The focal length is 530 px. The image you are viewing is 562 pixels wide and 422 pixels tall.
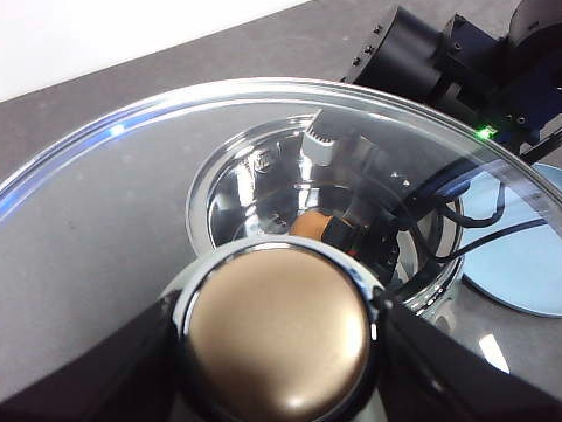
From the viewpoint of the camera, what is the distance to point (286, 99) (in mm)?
205

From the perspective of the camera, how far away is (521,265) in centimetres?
55.8

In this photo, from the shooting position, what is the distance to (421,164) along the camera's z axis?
0.740 ft

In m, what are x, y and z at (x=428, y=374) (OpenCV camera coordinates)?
(0.024, 0.027, 0.089)

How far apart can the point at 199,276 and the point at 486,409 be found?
0.199 feet

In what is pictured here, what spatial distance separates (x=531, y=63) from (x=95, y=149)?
24.0cm

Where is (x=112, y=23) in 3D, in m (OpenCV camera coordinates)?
(-0.256, -0.285, 0.802)

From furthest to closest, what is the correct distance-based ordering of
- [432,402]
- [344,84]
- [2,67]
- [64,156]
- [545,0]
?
[2,67]
[545,0]
[344,84]
[64,156]
[432,402]

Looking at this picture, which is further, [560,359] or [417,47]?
[560,359]

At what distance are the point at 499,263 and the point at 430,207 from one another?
0.351m

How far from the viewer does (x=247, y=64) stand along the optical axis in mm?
829

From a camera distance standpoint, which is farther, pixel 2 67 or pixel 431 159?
pixel 2 67

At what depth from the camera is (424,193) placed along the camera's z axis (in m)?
0.251

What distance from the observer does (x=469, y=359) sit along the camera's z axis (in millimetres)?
94

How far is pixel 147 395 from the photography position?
0.321 ft

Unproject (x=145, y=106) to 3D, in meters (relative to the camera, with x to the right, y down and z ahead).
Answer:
(-0.049, -0.037, 0.190)

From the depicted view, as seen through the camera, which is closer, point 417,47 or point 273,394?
point 273,394

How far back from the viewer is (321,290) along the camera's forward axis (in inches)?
4.28

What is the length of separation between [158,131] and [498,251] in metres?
0.472

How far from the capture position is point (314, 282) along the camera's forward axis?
11.0cm

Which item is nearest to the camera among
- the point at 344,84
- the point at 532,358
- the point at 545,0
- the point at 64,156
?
the point at 64,156

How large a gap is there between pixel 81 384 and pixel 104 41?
0.822 metres
